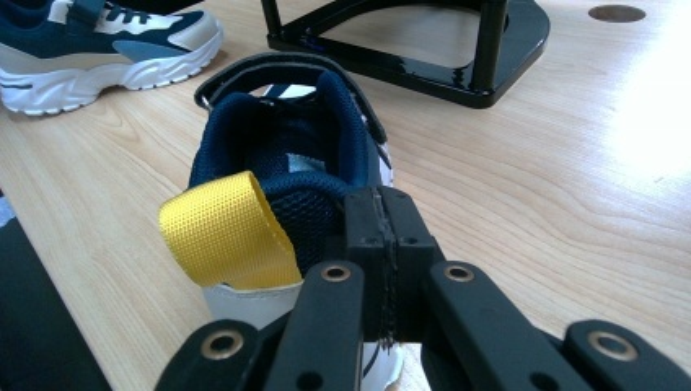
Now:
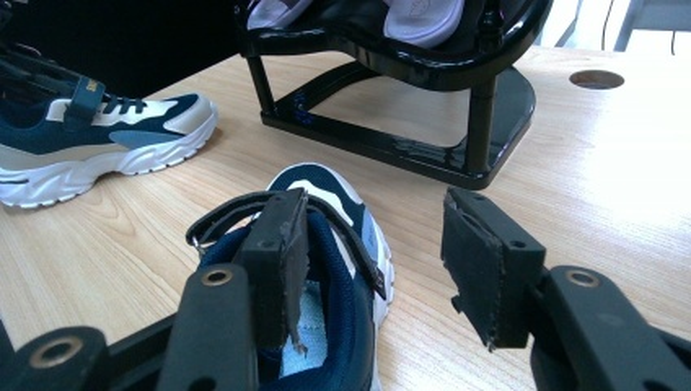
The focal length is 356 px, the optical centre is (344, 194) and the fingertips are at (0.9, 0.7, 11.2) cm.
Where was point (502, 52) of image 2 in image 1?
out of view
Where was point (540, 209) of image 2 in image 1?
[543, 126]
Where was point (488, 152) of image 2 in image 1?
[496, 71]
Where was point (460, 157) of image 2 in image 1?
[467, 76]
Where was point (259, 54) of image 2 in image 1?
out of view
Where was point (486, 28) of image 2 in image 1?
out of view
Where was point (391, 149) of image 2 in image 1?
[398, 68]
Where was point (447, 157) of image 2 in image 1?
[454, 76]
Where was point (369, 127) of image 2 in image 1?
[376, 49]
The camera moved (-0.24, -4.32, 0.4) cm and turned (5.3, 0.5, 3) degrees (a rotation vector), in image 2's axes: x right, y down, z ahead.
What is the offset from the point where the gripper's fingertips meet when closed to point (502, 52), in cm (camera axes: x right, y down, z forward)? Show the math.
In image 1: out of view, so can't triangulate
Estimated depth ≈ 21.4 cm
Right of the camera = (x - centre x) * depth / focal length = (502 - 344) * 21.4 / 356 = 9.5 cm
Down from the camera = (y - centre y) * depth / focal length = (52 - 194) * 21.4 / 356 = -8.5 cm
From the fingertips = (right, down, depth) - fingertips = (9.5, -8.5, 21.4) - (0.9, 0.7, 11.2) = (8.6, -9.2, 10.2) cm
Between the fingers? no
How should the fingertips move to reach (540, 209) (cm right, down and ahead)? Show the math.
In image 1: (543, 126)
Lens distortion: small
With the camera's turn undone = (543, 126) rotated by (-5.3, -0.5, -3) degrees = (533, 150)
Parallax in y = 150 - 209 = -59 px
Pixels from centre = 150 - 194 = -44 px
Depth = (focal length * move down - pixels from centre * move ahead) / parallax = (356 * (-4.32) - (-44) * 0.4) / (-59) = (-1537.92 - (-17.6)) / (-59) = -1520.32 / (-59) = 25.8 cm
Right of the camera = (x - centre x) * depth / focal length = (540 - 344) * 25.8 / 356 = 14.2 cm
Down from the camera = (y - centre y) * depth / focal length = (209 - 194) * 25.8 / 356 = 1.1 cm
From the fingertips = (right, down, depth) - fingertips = (14.2, 1.1, 25.8) - (0.9, 0.7, 11.2) = (13.3, 0.4, 14.6) cm
Between the fingers? no
